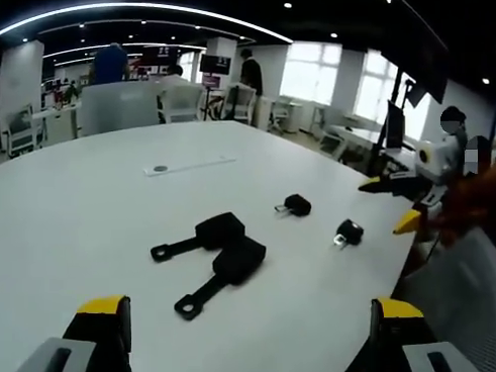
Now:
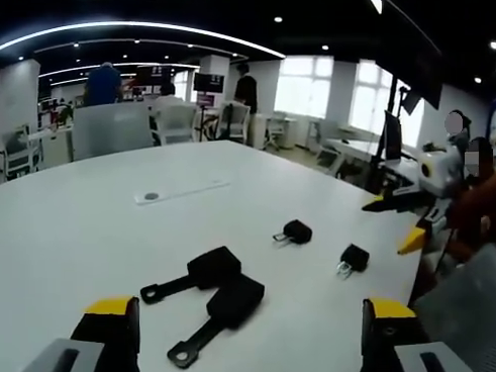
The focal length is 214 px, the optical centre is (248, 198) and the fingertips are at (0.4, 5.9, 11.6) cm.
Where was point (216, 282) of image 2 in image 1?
[221, 244]
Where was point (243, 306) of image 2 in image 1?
[246, 265]
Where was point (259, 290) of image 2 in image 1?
[261, 251]
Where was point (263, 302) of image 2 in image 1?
[264, 263]
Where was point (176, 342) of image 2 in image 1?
[183, 295]
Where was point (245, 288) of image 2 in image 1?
[248, 249]
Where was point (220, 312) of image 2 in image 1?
[224, 270]
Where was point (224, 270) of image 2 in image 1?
[229, 233]
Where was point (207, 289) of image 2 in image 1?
[213, 250]
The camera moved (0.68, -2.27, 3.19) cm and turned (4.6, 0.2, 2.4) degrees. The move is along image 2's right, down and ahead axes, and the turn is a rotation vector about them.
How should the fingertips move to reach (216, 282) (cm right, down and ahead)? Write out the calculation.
Match in image 1: (221, 244)
Lens distortion: too large to triangulate
Depth by eye ≈ 29.6 cm
Right of the camera ≈ -4.7 cm
Down from the camera ≈ 12.4 cm
Offset = (right, down, depth) - fingertips = (-4.7, 12.4, 29.6) - (0.4, 5.9, 11.6) = (-5.1, 6.5, 18.0) cm
Would closing now pinch that exact spot? no
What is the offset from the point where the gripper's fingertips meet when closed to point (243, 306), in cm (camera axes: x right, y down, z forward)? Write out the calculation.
Match in image 1: (246, 265)
Lens distortion: too large to triangulate
Depth by eye ≈ 24.4 cm
Right of the camera ≈ -0.6 cm
Down from the camera ≈ 13.5 cm
Offset = (right, down, depth) - fingertips = (-0.6, 13.5, 24.4) - (0.4, 5.9, 11.6) = (-1.0, 7.6, 12.8) cm
Would closing now pinch that exact spot? no
